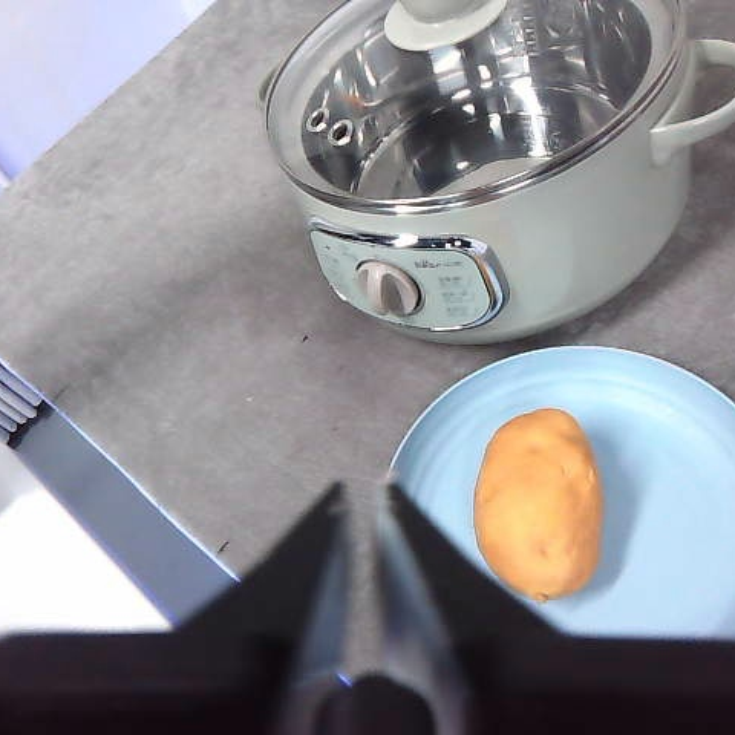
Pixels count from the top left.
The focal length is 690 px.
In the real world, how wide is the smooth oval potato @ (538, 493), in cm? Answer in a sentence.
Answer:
The smooth oval potato @ (538, 493) is approximately 5.9 centimetres in width.
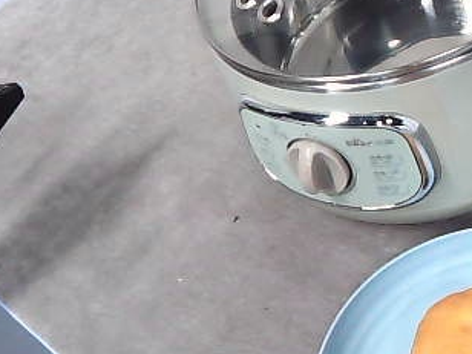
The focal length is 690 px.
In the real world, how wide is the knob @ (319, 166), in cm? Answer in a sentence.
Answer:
The knob @ (319, 166) is approximately 4.0 centimetres in width.
